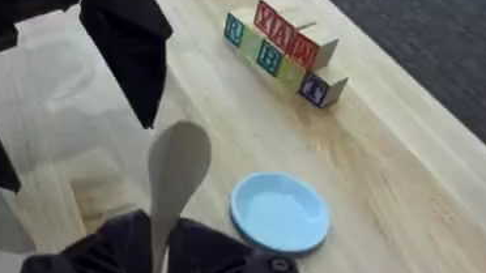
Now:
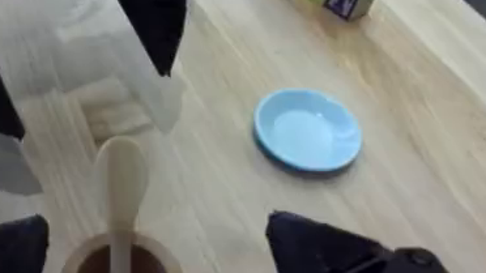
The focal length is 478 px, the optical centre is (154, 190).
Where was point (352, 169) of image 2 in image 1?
[320, 250]
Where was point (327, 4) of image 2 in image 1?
[301, 92]
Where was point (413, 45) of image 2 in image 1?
[380, 132]
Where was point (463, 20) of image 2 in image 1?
[425, 109]
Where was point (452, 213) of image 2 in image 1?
out of view
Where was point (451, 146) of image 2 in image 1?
[413, 230]
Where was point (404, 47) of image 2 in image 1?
[371, 134]
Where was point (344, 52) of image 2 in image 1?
[316, 138]
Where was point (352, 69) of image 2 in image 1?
[323, 154]
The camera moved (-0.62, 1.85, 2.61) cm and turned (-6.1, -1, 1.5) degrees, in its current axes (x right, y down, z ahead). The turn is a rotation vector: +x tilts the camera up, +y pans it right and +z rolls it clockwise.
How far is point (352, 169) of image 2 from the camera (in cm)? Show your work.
Same point in image 1: (320, 250)
Lens distortion: small
Corrected for the turn = (320, 250) rotated by (6.1, 1, -1.5) degrees = (329, 195)
Shift in y = 195 − 169 = 26 px
Pixels from centre = 195 − 190 = 5 px
Depth = (focal length × move down − pixels from centre × move ahead) ÷ shift = (478 × 1.85 − 5 × 2.61) ÷ 26 = (884.3 − 13.05) ÷ 26 = 871.25 ÷ 26 = 33.5 cm
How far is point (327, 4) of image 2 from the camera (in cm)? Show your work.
Same point in image 1: (301, 92)
Lens distortion: small
Corrected for the turn = (301, 92) rotated by (6.1, 1, -1.5) degrees = (311, 33)
Shift in y = 33 − 4 = 29 px
Pixels from centre = 33 − 190 = -157 px
Depth = (focal length × move down − pixels from centre × move ahead) ÷ shift = (478 × 1.85 − (-157) × 2.61) ÷ 29 = (884.3 − (-409.77)) ÷ 29 = 1294.07 ÷ 29 = 44.6 cm
